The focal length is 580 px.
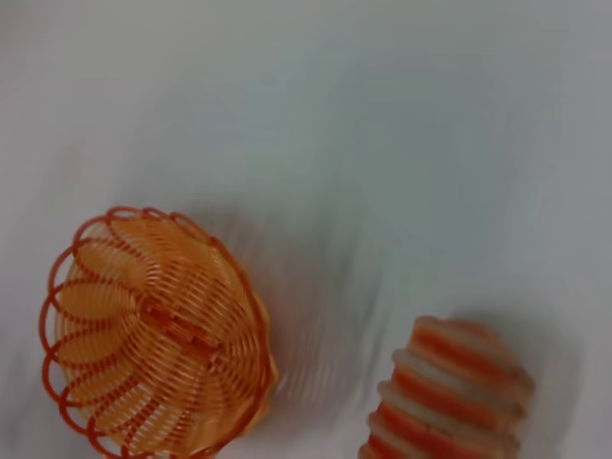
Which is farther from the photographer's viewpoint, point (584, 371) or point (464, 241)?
point (464, 241)

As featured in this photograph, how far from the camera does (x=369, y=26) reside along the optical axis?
35.5 cm

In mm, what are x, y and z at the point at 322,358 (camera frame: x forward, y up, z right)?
(309, -68, 6)

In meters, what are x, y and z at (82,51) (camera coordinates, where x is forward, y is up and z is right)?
(0.521, 0.160, -0.204)

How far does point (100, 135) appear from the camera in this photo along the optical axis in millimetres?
471

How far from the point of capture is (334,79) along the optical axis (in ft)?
1.175

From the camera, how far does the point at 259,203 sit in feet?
1.187

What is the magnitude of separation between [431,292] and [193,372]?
0.155 metres

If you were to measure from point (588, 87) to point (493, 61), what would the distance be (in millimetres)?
50

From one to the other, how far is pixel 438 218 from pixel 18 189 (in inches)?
15.27

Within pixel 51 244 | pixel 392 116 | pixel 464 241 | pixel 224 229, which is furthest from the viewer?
pixel 51 244

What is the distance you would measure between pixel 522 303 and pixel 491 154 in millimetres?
76

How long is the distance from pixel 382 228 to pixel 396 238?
0.011m

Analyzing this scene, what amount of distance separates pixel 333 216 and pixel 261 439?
0.128m

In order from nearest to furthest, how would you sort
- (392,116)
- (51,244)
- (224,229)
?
(392,116), (224,229), (51,244)

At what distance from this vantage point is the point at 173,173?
1.350ft

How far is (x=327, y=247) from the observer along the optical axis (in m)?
0.327

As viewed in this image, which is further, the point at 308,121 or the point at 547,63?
the point at 308,121

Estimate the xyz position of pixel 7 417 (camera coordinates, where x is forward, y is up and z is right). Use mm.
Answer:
(436, -139, -228)

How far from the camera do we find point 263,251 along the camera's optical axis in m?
0.350

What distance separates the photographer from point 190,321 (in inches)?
14.24

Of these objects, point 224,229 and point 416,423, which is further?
point 224,229

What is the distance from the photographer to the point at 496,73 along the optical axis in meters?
0.302
